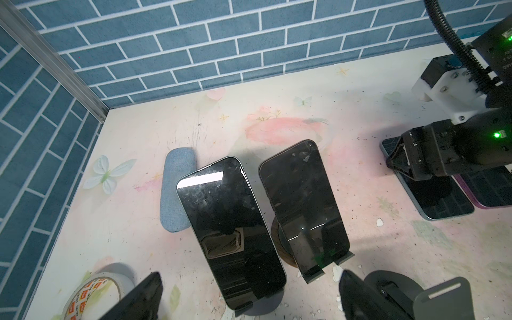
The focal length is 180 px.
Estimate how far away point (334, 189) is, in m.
0.31
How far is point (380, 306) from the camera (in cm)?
6.7
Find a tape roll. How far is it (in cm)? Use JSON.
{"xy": [104, 289], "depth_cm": 28.5}
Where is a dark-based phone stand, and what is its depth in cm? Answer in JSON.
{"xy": [386, 289], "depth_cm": 22.7}
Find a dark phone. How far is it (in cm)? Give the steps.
Pixel: (216, 196)
Opposite edges: (204, 167), (261, 298)
Size in pixels = sqrt((261 - 204)**2 + (298 - 167)**2) = 143 px
Actual size ~ 14.2 cm
Depth = focal length * actual size / size in pixels = 180 * 14.2 / 143 = 17.9 cm
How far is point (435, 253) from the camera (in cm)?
25.1
